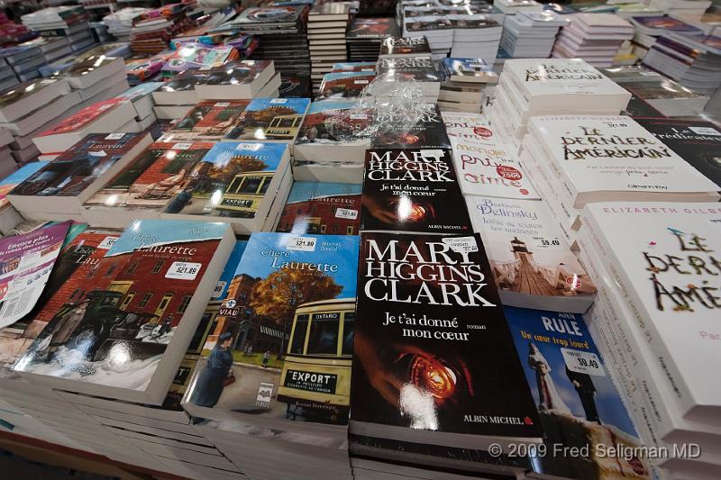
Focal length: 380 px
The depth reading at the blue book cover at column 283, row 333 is 353 millimetres.
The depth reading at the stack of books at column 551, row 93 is 552 millimetres.
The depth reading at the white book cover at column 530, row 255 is 432 millimetres.
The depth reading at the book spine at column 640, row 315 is 327 millimetres.
